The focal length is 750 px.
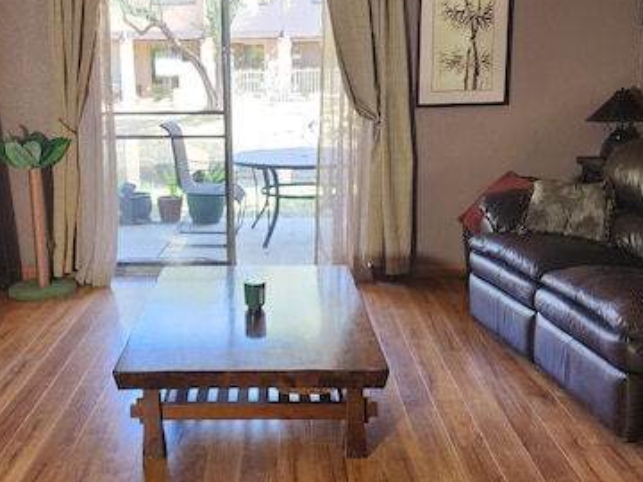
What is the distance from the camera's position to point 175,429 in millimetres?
3005

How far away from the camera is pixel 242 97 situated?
16.2 feet

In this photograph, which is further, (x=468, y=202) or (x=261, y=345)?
(x=468, y=202)

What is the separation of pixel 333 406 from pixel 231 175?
256 cm

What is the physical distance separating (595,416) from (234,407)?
1454 mm

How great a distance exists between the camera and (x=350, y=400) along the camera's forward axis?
2.76 meters

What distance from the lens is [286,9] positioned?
4.86 meters

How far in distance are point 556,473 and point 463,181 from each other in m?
2.54

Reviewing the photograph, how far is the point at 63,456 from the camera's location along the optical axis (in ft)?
9.13

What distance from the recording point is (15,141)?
176 inches

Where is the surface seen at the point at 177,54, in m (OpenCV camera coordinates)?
(-0.95, -1.23, 4.84)

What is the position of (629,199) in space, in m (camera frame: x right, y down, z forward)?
(1.57, -0.22, 4.05)

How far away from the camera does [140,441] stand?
290 cm

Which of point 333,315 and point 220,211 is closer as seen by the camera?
point 333,315

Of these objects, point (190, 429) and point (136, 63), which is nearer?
point (190, 429)

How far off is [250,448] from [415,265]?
251 centimetres

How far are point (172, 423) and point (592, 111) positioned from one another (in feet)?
11.1

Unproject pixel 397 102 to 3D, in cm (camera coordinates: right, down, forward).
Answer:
(47, -88, 480)

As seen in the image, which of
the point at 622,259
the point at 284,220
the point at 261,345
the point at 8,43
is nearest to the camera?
the point at 261,345

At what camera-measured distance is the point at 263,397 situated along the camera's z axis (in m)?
2.97

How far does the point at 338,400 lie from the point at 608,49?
3.17m

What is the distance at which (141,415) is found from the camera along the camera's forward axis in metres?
2.71

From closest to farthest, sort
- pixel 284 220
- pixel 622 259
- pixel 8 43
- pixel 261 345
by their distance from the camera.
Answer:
1. pixel 261 345
2. pixel 622 259
3. pixel 8 43
4. pixel 284 220
